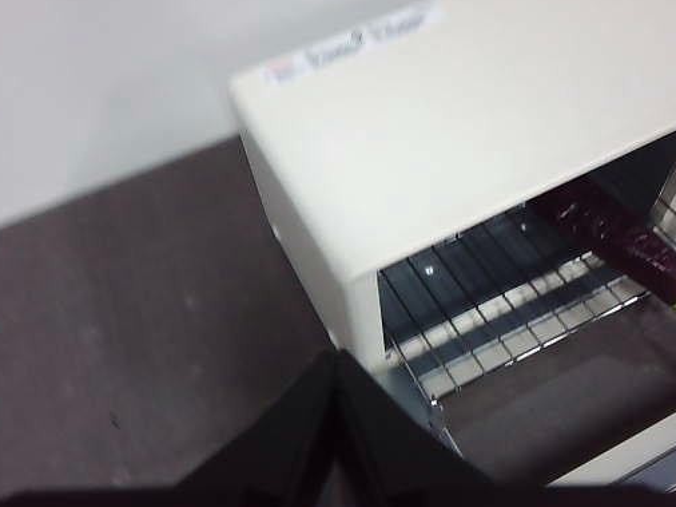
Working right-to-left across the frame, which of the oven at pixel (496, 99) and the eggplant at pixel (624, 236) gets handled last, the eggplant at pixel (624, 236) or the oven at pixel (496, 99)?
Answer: the oven
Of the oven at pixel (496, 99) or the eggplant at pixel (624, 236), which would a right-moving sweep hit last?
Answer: the eggplant
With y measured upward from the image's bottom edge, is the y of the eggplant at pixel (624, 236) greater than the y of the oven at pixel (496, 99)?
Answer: no
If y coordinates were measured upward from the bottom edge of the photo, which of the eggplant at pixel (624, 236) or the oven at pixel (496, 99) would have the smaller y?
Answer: the eggplant
